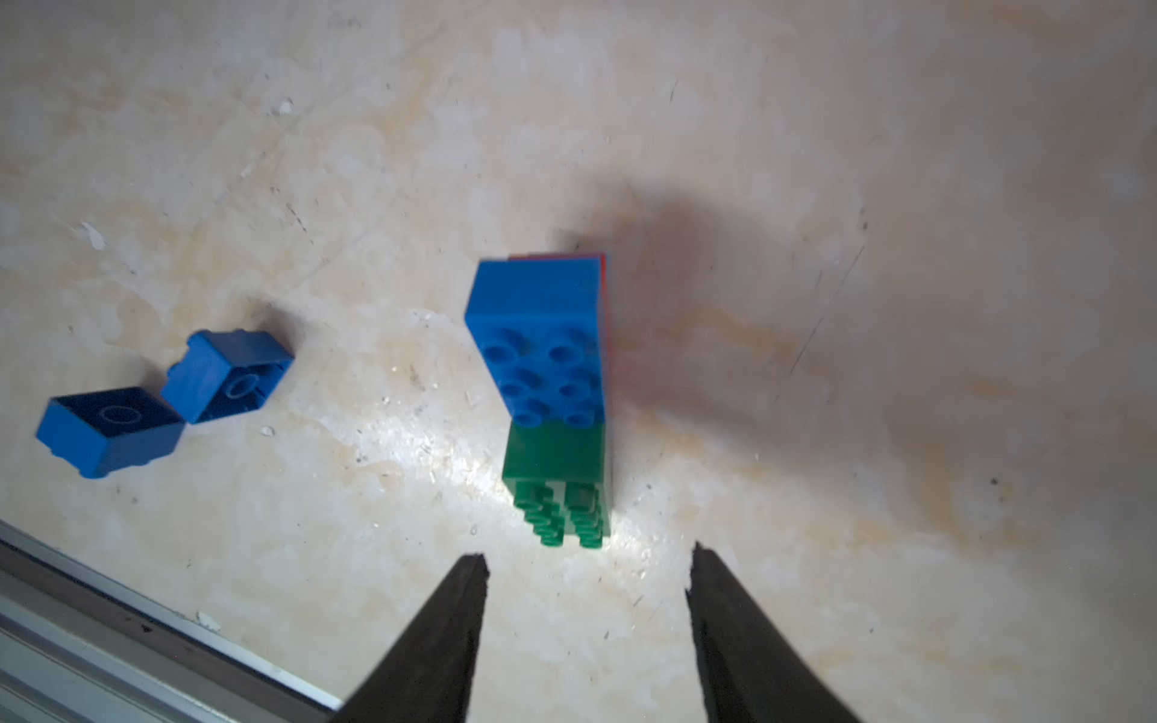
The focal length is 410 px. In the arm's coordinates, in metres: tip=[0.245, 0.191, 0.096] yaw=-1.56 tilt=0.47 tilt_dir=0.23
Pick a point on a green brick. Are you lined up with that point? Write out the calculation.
Green brick: at (556, 478)
Where the gripper would land: (598, 517)
Gap right in the image: about -0.012 m
Gap up in the image: about 0.016 m
Image right, in the arm's axes = (cos(yaw), sin(yaw)) = (cos(-1.56), sin(-1.56)) = (0.011, -1.000)
Image up, in the arm's axes = (-sin(yaw), cos(yaw)) = (1.000, 0.011)
Move = gap right * image right + gap up * image up = -0.012 * (0.011, -1.000) + 0.016 * (1.000, 0.011) = (0.016, 0.012) m
New position = tip + move = (0.245, 0.191) + (0.016, 0.012) = (0.261, 0.203) m
Length of the move = sqrt(0.016^2 + 0.012^2) = 0.02000 m
Lined up (within 0.02 m)? 0.02000 >= 0.02, so no
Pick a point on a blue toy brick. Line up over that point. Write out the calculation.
Blue toy brick: at (110, 430)
Where the gripper would land: (598, 517)
Gap right in the image: about -0.216 m
Gap up in the image: about 0.018 m
Image right, in the arm's axes = (cos(yaw), sin(yaw)) = (cos(-1.56), sin(-1.56)) = (0.011, -1.000)
Image up, in the arm's axes = (-sin(yaw), cos(yaw)) = (1.000, 0.011)
Move = gap right * image right + gap up * image up = -0.216 * (0.011, -1.000) + 0.018 * (1.000, 0.011) = (0.016, 0.216) m
New position = tip + move = (0.245, 0.191) + (0.016, 0.216) = (0.261, 0.407) m
Length of the move = sqrt(0.016^2 + 0.216^2) = 0.217 m
Lined up to begin with (within 0.02 m)? 0.217 >= 0.02, so no
